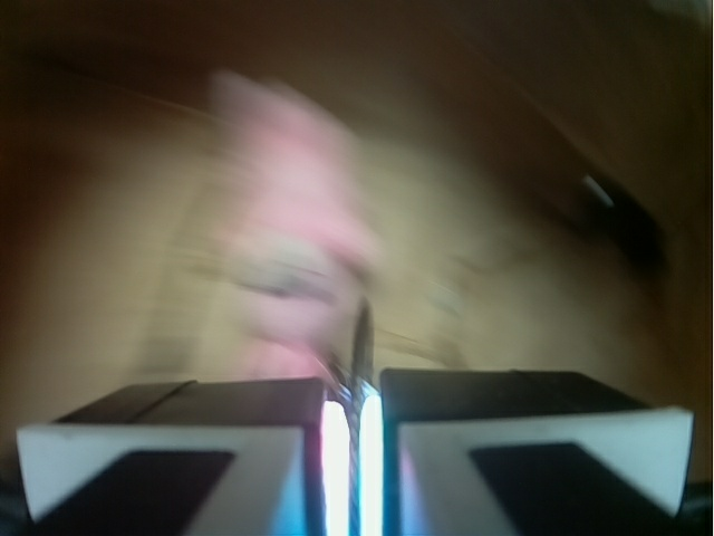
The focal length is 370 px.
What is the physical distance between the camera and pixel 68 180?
143 mm

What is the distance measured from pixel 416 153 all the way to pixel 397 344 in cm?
8.5

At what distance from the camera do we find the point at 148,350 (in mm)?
135

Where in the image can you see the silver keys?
[359,335]

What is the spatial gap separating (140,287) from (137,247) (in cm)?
1.6

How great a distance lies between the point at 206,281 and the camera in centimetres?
14.3

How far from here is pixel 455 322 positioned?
6.04 inches

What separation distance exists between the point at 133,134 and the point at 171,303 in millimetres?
74

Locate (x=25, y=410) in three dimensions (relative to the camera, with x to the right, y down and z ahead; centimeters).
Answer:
(-11.5, 5.0, 12.4)

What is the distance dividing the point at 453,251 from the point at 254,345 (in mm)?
92

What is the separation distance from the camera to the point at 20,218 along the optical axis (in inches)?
5.43

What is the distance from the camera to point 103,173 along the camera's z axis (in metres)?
0.146

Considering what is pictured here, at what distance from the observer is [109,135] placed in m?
0.148

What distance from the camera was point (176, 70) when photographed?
14.5 centimetres

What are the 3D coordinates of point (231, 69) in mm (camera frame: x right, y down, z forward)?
(-44, -83, 146)
